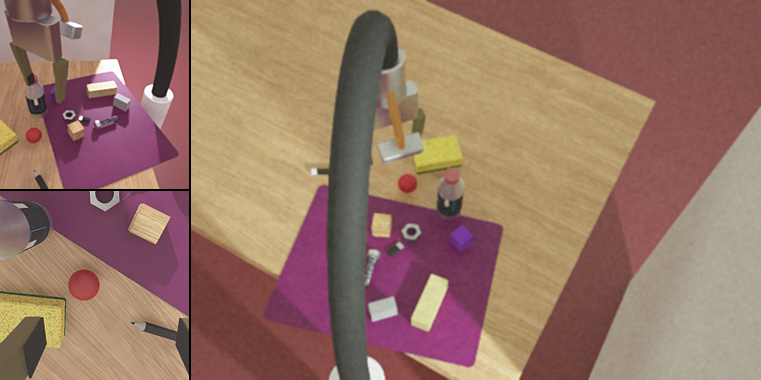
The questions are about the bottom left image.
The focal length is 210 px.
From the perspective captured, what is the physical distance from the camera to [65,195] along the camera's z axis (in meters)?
0.247

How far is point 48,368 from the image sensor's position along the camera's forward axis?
34.5 cm

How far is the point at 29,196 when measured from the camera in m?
0.252

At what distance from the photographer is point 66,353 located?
0.332 metres

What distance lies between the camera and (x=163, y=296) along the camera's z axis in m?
0.281

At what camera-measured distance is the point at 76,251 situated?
272 millimetres

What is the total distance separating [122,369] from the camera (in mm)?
334

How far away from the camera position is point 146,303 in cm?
28.9

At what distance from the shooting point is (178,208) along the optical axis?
0.787 feet
